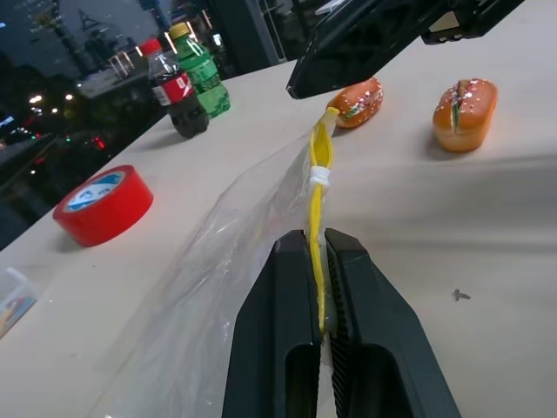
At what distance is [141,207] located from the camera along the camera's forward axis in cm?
41.3

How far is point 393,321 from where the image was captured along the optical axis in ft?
0.211

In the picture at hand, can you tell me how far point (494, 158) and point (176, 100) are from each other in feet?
1.448

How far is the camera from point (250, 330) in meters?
0.065

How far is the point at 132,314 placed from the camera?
0.886ft

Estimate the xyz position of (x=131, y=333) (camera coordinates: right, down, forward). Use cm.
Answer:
(-10.9, 8.7, 25.3)

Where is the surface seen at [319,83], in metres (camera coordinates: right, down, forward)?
(0.016, -0.051, 0.132)

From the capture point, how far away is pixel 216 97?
1.920ft

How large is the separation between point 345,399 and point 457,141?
9.93 inches

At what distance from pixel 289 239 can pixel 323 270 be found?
0.44 inches

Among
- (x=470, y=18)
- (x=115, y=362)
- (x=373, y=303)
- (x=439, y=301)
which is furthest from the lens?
(x=115, y=362)

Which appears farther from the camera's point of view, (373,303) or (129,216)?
(129,216)

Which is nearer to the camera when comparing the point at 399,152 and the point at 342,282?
the point at 342,282

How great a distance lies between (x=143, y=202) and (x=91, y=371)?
0.221 m

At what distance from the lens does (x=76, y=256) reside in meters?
0.393

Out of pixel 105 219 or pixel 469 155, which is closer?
pixel 469 155

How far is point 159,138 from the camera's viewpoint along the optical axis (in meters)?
0.633

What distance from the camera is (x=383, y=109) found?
0.375m

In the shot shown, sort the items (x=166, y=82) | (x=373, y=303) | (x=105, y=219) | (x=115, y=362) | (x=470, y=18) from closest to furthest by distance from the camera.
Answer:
(x=373, y=303) < (x=470, y=18) < (x=115, y=362) < (x=105, y=219) < (x=166, y=82)

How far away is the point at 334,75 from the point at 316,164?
1.76 inches

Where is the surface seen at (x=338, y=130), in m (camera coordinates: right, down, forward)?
(0.065, -0.095, 0.382)

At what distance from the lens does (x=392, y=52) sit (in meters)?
0.127

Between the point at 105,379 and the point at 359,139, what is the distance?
295 mm
